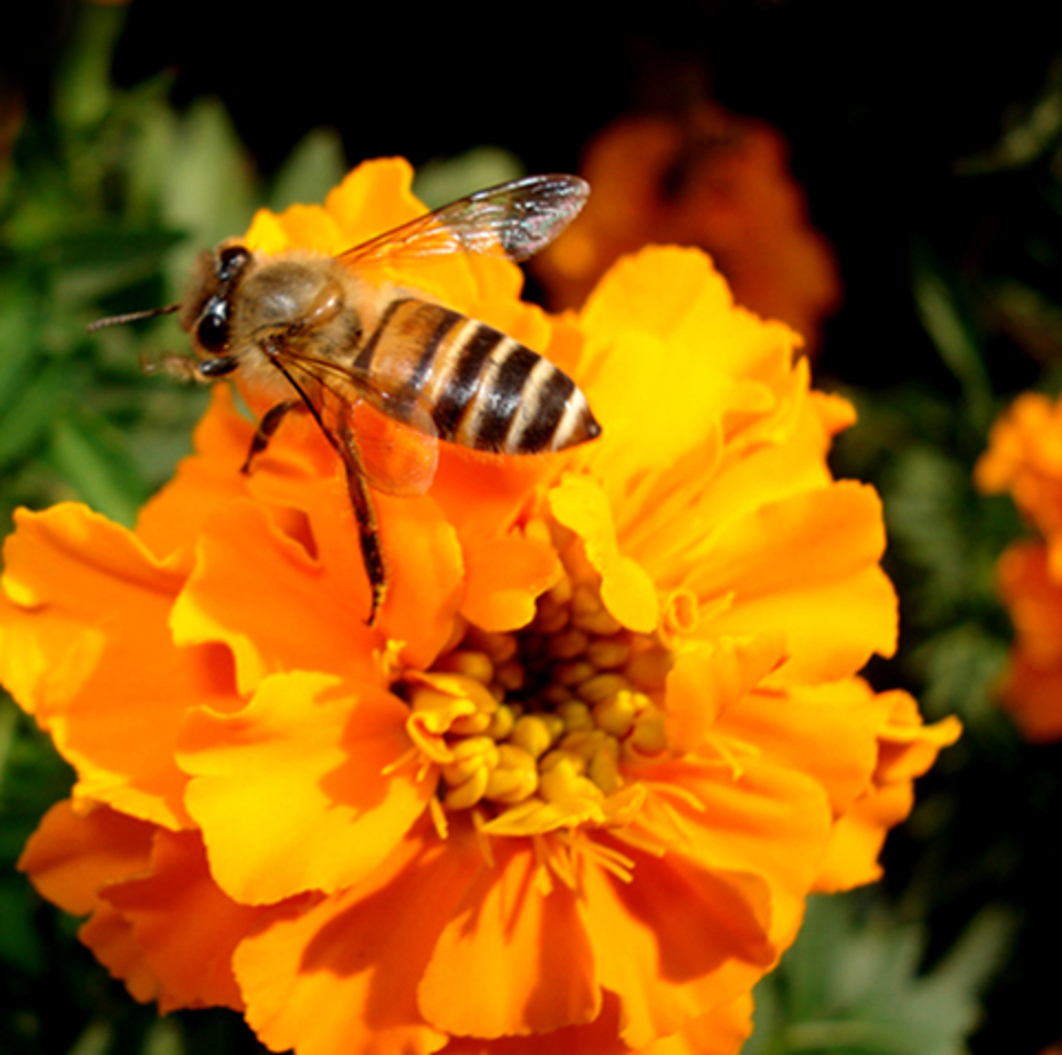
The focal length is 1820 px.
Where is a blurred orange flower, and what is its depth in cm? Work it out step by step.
Location: (700, 209)
Edge pixels: (583, 174), (832, 251)
Size in pixels = √((832 − 583)² + (251 − 174)²) = 261 px
Physical size ≈ 1.4 cm
Distance from the camera = focal length × physical size ÷ size in pixels = 1820 × 1.4 ÷ 261 = 9.8 cm
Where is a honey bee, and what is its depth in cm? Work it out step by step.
Location: (385, 343)
Edge pixels: (95, 326), (566, 374)
Size in pixels = √((566 − 95)² + (374 − 326)²) = 473 px
Physical size ≈ 1.3 cm
Distance from the camera = focal length × physical size ÷ size in pixels = 1820 × 1.3 ÷ 473 = 5.0 cm
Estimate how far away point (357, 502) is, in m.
0.047
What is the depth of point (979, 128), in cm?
9.2
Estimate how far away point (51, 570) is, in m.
0.048
